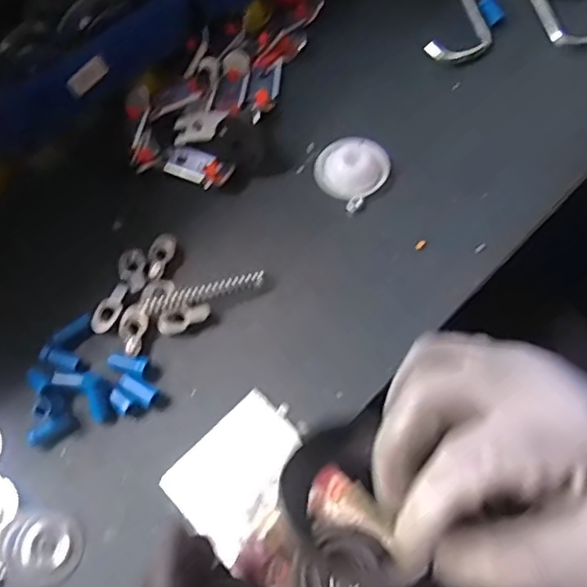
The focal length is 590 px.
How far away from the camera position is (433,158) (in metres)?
0.437

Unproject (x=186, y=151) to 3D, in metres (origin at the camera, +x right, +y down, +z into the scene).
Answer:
(-0.081, -0.108, 0.437)

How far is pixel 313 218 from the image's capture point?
417 mm

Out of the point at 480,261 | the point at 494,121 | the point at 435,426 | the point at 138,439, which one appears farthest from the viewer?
the point at 494,121

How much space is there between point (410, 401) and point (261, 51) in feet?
1.140

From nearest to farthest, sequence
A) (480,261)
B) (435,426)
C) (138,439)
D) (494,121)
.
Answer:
(435,426)
(138,439)
(480,261)
(494,121)

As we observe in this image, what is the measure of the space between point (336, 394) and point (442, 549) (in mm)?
149

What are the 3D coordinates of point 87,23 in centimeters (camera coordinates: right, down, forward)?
(-14.6, -19.2, 39.9)

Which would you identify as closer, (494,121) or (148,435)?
(148,435)

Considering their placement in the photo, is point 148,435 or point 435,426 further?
point 148,435

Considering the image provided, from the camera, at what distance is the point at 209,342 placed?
38.2 centimetres

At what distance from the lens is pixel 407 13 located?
1.622 ft

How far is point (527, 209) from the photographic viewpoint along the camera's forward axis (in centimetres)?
41.6

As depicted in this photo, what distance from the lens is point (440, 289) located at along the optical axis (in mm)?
389

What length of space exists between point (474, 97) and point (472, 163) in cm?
6.0

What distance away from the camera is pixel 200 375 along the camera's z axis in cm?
37.5

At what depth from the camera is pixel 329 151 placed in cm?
42.9

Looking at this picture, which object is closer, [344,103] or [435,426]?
[435,426]

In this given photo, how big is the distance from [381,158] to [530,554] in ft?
0.935

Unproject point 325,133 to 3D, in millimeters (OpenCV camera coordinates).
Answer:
(24, -122, 448)

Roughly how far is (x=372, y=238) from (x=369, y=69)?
156mm

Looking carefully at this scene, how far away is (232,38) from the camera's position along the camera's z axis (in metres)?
0.476
